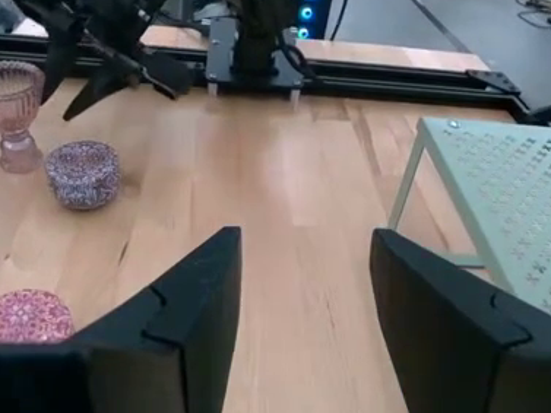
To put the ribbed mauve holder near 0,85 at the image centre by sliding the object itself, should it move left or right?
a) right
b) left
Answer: a
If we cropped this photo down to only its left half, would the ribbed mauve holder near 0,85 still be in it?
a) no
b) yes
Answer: b
